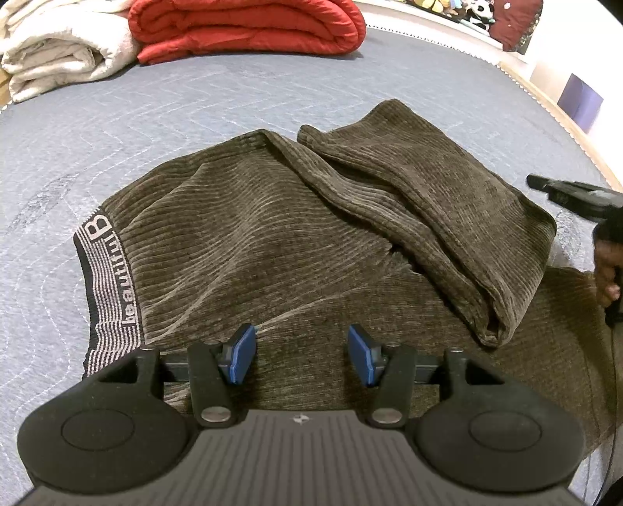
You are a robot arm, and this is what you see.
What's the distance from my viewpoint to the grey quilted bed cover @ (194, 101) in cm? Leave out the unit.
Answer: 44.3
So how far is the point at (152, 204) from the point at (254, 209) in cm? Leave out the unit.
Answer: 9.9
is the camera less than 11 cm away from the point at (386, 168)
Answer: no
